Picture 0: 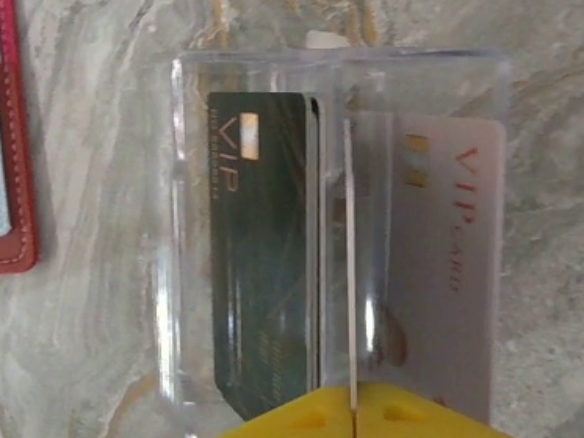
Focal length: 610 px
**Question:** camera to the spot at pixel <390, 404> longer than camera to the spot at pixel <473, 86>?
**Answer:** no

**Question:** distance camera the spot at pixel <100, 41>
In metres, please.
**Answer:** 0.173 meters

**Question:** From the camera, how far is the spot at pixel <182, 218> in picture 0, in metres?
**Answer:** 0.183 meters

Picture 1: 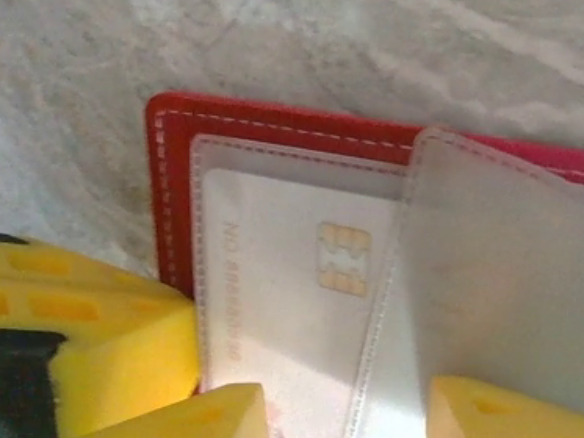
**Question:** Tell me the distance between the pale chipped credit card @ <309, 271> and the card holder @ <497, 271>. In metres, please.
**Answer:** 0.031 meters

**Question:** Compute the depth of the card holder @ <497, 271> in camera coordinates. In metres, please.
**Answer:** 0.084 meters

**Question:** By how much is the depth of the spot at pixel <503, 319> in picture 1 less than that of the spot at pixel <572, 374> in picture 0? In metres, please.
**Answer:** 0.106 meters

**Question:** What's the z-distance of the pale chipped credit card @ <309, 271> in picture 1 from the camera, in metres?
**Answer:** 0.101 meters

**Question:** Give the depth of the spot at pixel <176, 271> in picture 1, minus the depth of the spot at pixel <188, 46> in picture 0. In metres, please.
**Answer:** -0.052 meters

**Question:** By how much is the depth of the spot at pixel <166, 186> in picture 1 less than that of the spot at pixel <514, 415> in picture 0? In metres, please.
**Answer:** 0.079 meters

